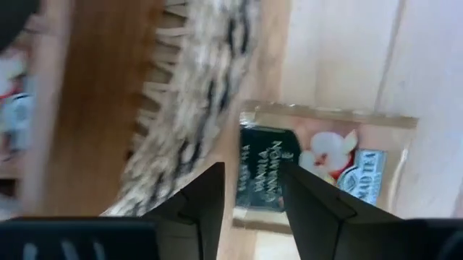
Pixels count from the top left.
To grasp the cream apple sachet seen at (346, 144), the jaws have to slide right.
